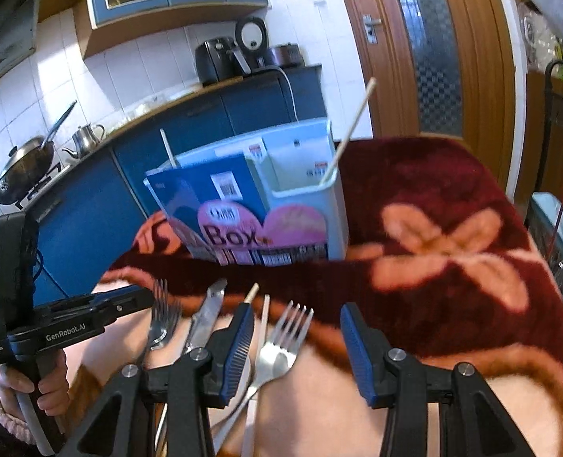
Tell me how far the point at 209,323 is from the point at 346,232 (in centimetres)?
15.4

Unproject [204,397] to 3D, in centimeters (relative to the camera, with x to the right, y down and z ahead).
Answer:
(-2.5, 5.3, 6.0)

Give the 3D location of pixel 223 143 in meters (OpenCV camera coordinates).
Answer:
(-0.061, -0.088, 0.237)

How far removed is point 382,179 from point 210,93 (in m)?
0.777

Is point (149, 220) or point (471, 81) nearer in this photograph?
point (149, 220)

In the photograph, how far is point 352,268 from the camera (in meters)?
0.194

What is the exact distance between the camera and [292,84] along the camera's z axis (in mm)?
1126

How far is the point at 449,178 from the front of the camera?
10.17 inches

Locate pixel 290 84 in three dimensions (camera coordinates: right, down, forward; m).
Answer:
(0.037, -0.757, 1.112)

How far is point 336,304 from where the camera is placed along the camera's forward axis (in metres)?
0.172

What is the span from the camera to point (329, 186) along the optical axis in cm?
17.6

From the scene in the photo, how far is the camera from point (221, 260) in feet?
0.804

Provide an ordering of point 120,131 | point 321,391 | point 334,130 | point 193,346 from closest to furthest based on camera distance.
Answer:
1. point 321,391
2. point 193,346
3. point 120,131
4. point 334,130

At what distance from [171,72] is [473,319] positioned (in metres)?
1.542

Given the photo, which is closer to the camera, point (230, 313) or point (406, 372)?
point (406, 372)

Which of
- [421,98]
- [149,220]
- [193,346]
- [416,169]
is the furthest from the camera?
[421,98]

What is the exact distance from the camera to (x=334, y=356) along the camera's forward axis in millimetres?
139

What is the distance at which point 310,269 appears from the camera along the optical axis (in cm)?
20.9

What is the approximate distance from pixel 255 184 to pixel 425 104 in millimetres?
1323

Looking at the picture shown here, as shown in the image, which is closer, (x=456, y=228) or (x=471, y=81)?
(x=456, y=228)

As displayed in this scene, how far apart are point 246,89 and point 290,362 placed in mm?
1043

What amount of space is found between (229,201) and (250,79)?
945mm

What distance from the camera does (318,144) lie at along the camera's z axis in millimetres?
208
